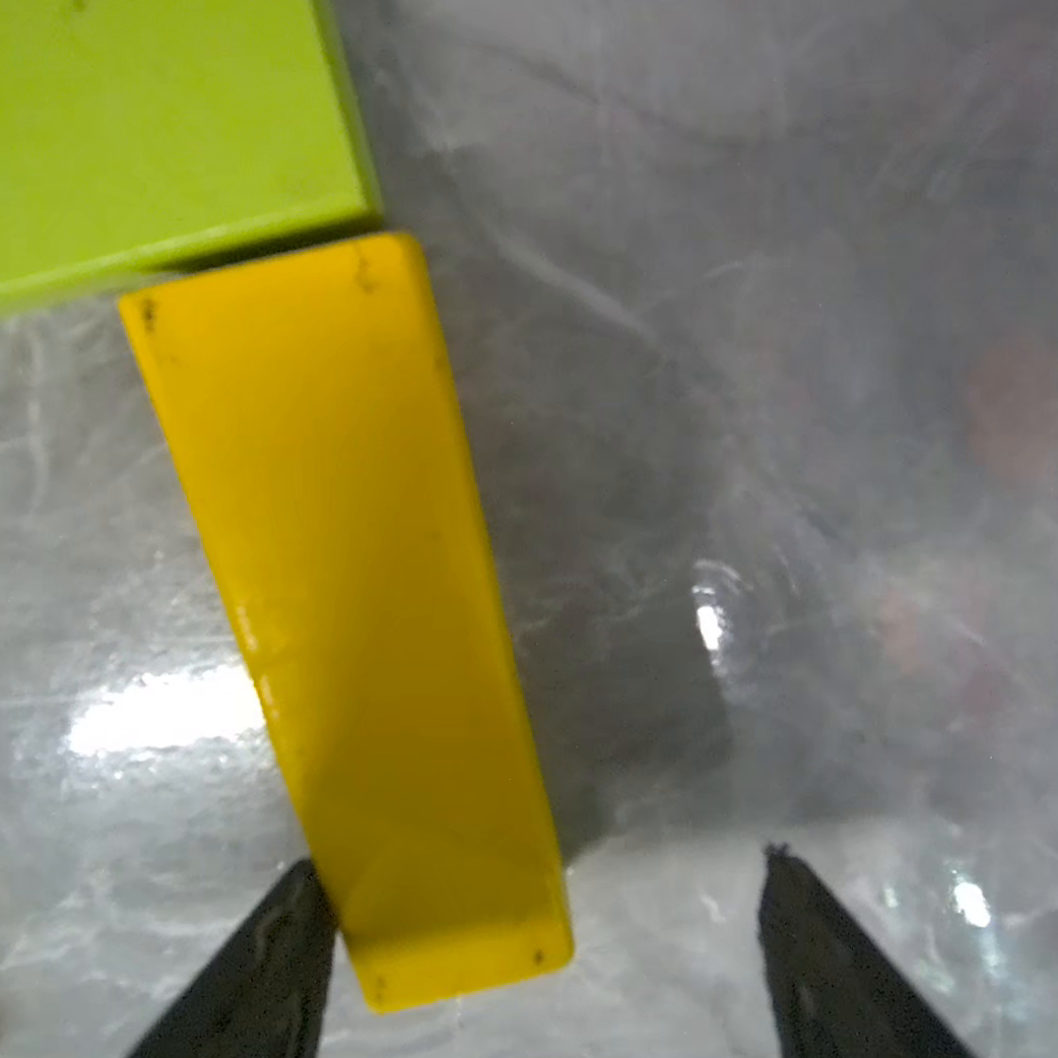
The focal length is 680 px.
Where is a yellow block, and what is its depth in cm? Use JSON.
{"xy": [290, 352], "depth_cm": 6.9}
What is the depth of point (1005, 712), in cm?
10.5
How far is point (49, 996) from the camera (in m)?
0.107
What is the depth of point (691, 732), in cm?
10.2
